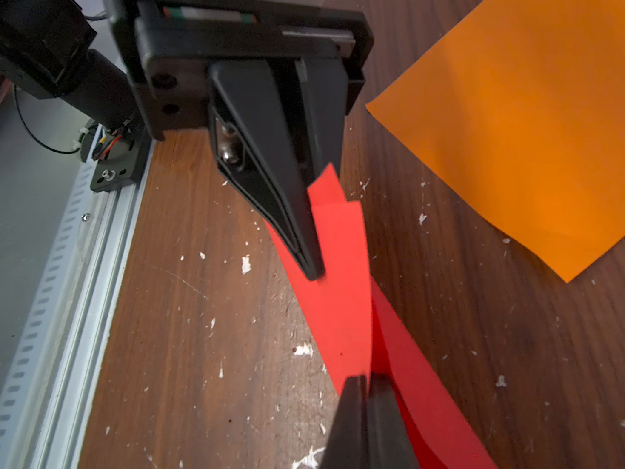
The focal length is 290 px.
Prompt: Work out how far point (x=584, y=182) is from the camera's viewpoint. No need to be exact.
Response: Relative to the camera, point (x=584, y=182) sits at a depth of 15 centimetres.

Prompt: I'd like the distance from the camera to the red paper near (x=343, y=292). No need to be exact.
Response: The z-distance from the camera to the red paper near (x=343, y=292) is 10 centimetres.

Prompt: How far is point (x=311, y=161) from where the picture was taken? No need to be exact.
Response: Looking through the camera, point (x=311, y=161) is about 12 centimetres away.

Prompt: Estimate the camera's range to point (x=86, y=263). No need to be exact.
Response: Point (x=86, y=263) is at a depth of 34 centimetres.

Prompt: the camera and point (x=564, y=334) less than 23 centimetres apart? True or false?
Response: True.

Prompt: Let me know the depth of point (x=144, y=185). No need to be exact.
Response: Along the camera's viewing axis, point (x=144, y=185) is 35 centimetres out.

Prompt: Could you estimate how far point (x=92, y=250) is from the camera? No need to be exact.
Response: Point (x=92, y=250) lies at roughly 35 centimetres from the camera.

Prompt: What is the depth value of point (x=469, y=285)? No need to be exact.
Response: From where the picture was taken, point (x=469, y=285) is about 16 centimetres away.

